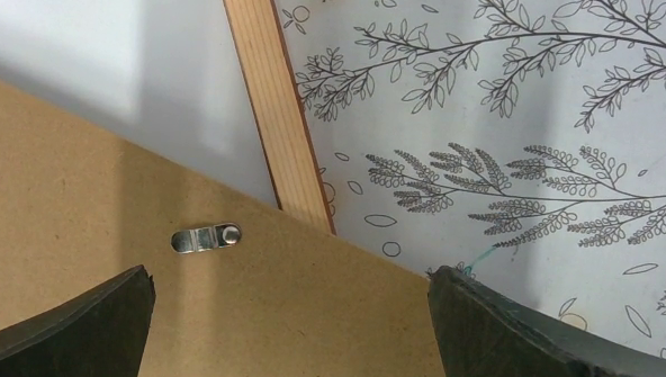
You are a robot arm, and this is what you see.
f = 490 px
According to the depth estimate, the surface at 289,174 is seventeen centimetres from the camera.
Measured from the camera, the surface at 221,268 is seventeen centimetres away.
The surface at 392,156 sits eighteen centimetres from the camera.
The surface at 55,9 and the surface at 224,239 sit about eleven centimetres from each other.
